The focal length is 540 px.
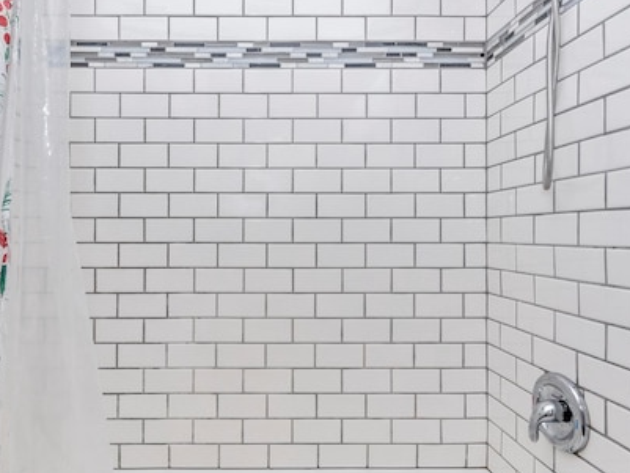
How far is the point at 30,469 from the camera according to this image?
72 centimetres

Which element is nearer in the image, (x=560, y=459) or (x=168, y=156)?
(x=560, y=459)

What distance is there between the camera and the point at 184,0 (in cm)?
158

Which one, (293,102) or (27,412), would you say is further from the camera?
(293,102)

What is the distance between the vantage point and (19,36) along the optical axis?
72 centimetres

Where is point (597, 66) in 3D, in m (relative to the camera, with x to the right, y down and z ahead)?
(0.55, -0.33, 1.16)

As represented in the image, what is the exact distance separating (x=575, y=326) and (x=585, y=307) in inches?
2.2

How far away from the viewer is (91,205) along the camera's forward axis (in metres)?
1.53

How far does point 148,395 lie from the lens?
1548mm

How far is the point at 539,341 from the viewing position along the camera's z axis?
1376mm

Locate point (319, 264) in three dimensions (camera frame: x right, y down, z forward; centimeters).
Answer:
(1, 8, 162)

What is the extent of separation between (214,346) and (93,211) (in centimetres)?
53

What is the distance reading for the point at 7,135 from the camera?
679 millimetres

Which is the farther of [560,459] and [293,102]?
[293,102]

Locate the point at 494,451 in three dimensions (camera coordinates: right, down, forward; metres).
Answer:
(0.50, 0.62, 1.63)

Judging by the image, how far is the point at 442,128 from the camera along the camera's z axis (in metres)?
1.68

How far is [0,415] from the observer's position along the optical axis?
2.29 ft

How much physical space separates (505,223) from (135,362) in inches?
43.8

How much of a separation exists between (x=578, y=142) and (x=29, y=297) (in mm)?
1111

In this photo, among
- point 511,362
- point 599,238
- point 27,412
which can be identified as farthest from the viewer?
point 511,362

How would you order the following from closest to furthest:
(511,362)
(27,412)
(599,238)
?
(27,412) < (599,238) < (511,362)

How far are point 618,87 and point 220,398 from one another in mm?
1227

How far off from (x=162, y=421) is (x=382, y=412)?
0.65 metres
